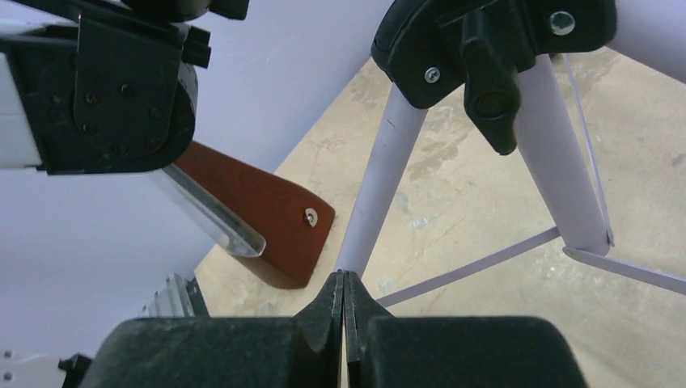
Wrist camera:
Give me the depth of the surface at column 337, row 121. Answer in centimeters.
Answer:
55.7 centimeters.
What's the depth to the surface at column 112, row 56 in centimeters?
Answer:
14.4 centimeters.
distance from camera to the surface at column 475, row 25 in centimeters?
Answer:
10.3 centimeters.
How long would a straight line from the surface at column 586, row 70 to the surface at column 106, row 249 be in centimeters?
Answer:
64.8 centimeters.
The surface at column 586, row 70 is how far from the camera in centimeters?
Answer:
31.9 centimeters.
depth from camera for the surface at column 252, row 120
Answer in centimeters.
Answer:
57.3 centimeters.
Need depth of the surface at column 106, row 249 from the camera. Answer in centimeters.
Answer:
52.3 centimeters.
